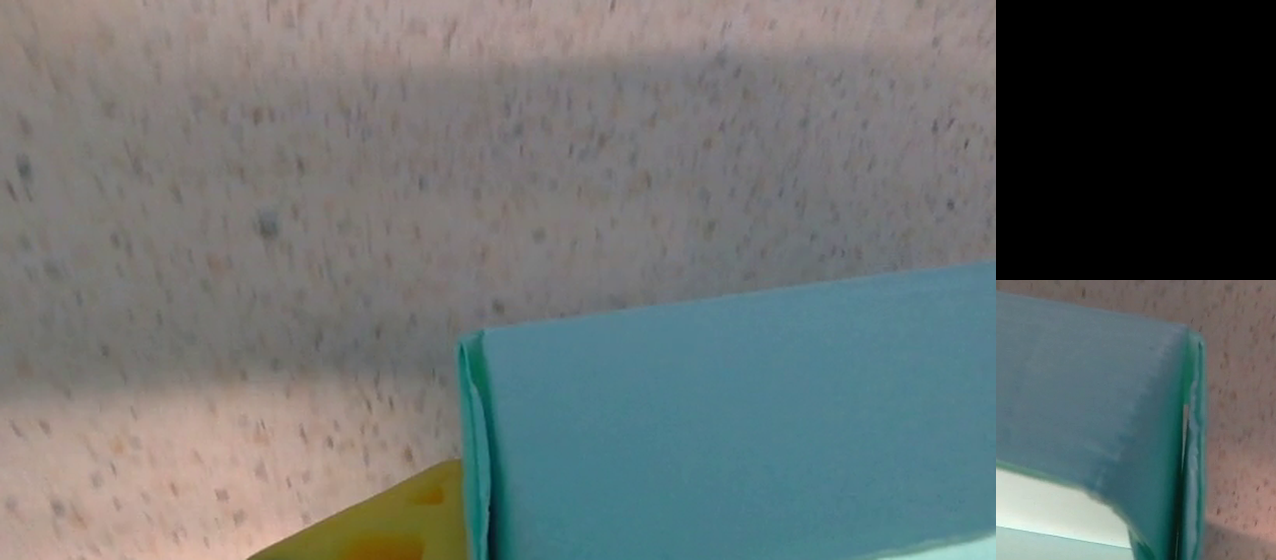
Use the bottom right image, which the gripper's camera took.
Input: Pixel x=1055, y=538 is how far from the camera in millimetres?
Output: I'd say 164 millimeters.
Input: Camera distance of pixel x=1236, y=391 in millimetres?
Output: Estimated at 192 millimeters.
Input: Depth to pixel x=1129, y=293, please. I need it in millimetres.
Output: It's about 200 millimeters away.
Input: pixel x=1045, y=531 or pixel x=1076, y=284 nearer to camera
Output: Closer: pixel x=1045, y=531
